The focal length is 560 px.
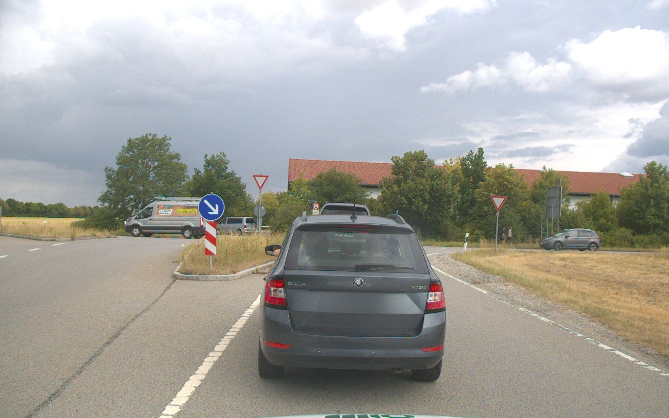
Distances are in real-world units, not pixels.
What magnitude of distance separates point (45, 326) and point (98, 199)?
45404 millimetres

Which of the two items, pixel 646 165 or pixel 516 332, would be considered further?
pixel 646 165

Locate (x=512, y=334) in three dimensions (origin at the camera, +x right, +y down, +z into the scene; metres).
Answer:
(2.30, 1.64, 7.50)

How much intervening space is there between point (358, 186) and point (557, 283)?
150 feet

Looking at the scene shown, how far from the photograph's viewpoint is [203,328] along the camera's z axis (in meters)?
7.14

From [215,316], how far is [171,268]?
23.1 ft

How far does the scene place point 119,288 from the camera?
35.2 feet

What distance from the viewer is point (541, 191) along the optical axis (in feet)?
184

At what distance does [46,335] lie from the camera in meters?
6.67

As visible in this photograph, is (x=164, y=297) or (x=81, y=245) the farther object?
(x=81, y=245)

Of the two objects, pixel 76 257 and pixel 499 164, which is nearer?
pixel 76 257

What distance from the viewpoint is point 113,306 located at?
874 centimetres

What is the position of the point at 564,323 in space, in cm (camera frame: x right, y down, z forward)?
(337, 169, 845)

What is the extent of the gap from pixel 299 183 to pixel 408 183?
1624 centimetres

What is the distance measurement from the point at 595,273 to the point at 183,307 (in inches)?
586

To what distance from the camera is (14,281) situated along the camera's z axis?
449 inches

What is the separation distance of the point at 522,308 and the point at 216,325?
5398mm

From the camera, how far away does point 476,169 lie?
59.0m

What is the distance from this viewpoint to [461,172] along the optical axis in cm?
6001

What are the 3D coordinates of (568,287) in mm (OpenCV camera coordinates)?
(5641, 1932, 13902)

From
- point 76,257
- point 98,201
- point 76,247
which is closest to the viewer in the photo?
point 76,257

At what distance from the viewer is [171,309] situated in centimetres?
844

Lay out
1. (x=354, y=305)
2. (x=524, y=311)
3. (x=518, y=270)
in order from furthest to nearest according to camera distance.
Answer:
(x=518, y=270) → (x=524, y=311) → (x=354, y=305)
